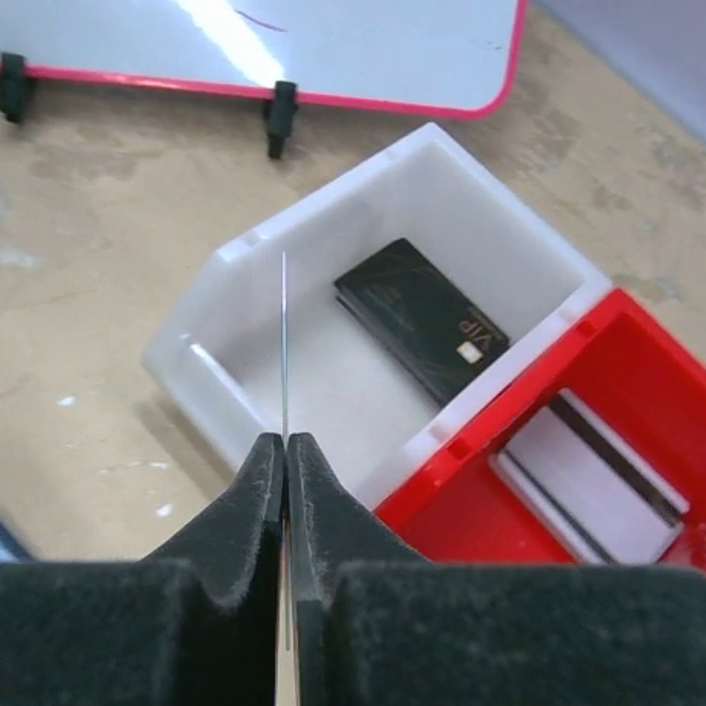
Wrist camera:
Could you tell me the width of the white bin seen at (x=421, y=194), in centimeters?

About 12 cm across.

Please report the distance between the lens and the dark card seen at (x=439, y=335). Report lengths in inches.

About 14 in.

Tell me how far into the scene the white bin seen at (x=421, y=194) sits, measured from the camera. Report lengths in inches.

14 in.

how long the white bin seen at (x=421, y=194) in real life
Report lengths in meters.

I'd guess 0.18 m.

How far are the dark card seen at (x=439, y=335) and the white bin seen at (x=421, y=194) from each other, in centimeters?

approx 7 cm

